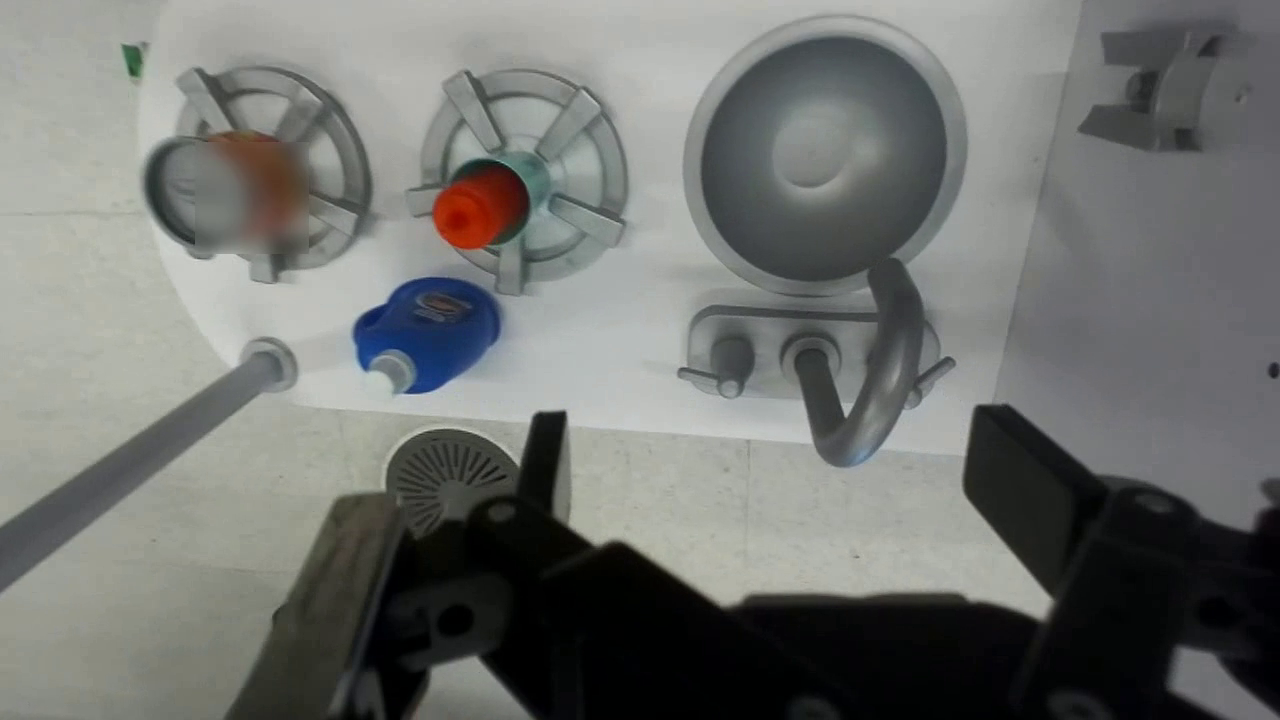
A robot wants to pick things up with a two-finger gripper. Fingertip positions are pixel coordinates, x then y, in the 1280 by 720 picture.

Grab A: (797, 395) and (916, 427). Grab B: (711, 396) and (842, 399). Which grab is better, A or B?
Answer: A

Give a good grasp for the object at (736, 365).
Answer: [[795, 408], [910, 424]]

